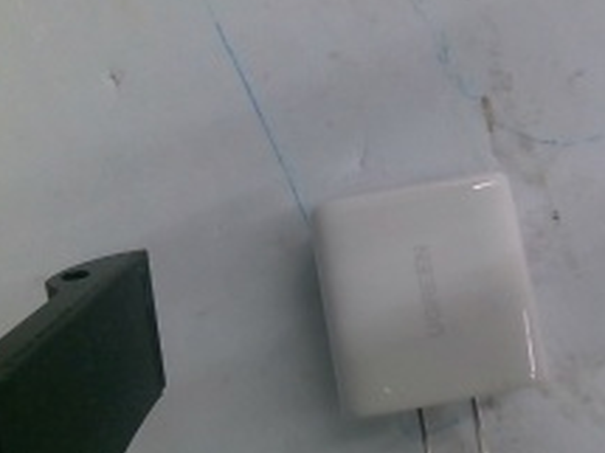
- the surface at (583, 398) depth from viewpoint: 6 inches
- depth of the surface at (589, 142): 6 inches
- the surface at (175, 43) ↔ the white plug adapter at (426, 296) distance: 4 inches
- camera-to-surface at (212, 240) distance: 7 inches
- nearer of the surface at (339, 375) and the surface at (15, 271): the surface at (339, 375)
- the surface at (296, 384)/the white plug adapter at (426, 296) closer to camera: the white plug adapter at (426, 296)
